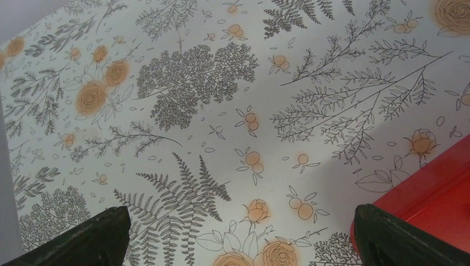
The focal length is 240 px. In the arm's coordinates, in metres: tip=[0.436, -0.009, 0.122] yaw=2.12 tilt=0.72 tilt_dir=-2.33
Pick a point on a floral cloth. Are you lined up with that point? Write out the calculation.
Floral cloth: at (235, 116)
Spot straight below the gripper: (270, 205)
Gap right in the image ≈ -0.029 m
Gap up in the image ≈ 0.080 m
Image right, in the arm's axes = (cos(yaw), sin(yaw)) = (cos(2.12), sin(2.12)) = (-0.522, 0.853)
Image up, in the arm's axes = (-sin(yaw), cos(yaw)) = (-0.853, -0.522)
Move = gap right × image right + gap up × image up = -0.029 × (-0.522, 0.853) + 0.080 × (-0.853, -0.522) = (-0.053, -0.066) m
Target = tip + move = (0.436, -0.009) + (-0.053, -0.066) = (0.383, -0.075) m
Length of the move = √((-0.053)² + (-0.066)²) = 0.085 m
Lined up (within 0.02 m)? 0.085 ≥ 0.02, so no
